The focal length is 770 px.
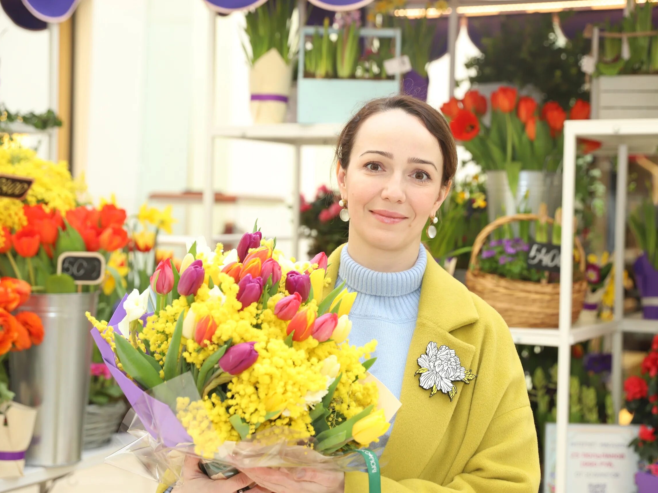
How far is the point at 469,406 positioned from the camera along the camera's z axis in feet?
4.25

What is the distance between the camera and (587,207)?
115 inches

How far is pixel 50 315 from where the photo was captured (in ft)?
6.65

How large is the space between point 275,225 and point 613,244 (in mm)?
4021

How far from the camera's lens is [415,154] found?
1.30 meters

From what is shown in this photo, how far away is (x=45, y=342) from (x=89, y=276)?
0.67 ft

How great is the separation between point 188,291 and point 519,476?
0.61 metres

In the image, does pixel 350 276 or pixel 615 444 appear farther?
pixel 615 444

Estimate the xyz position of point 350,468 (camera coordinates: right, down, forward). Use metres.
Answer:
(0.03, 0.31, 1.06)

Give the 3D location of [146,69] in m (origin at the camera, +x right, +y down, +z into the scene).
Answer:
(-1.56, -1.51, 6.59)

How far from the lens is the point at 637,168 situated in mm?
3550

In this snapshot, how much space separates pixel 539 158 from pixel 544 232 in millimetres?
238

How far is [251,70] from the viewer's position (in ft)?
8.77

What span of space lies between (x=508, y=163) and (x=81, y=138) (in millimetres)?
4189

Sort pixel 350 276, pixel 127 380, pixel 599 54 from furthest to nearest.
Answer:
pixel 599 54
pixel 350 276
pixel 127 380

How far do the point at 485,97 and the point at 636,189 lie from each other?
1.31 m

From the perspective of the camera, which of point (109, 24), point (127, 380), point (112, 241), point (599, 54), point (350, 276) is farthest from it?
point (109, 24)

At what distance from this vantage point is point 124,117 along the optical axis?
6311mm

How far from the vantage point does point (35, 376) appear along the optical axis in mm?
2027

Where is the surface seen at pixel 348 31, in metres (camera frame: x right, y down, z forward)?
(0.07, -0.72, 2.55)

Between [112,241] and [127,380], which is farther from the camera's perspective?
[112,241]

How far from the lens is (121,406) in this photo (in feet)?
7.68

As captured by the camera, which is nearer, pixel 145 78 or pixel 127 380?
pixel 127 380
